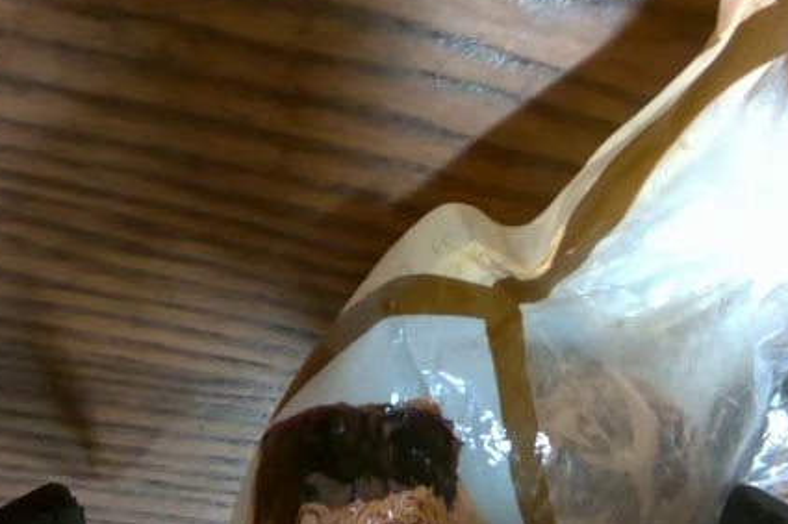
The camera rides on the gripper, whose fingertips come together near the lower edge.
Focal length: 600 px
Say the depth of the beige PanTree pouch. (in inches)

3.6

What two moves in the plane normal to the approach direction would put the TCP in line with the beige PanTree pouch (inches)? Count right and down as positive.

(+1.9, -1.1)

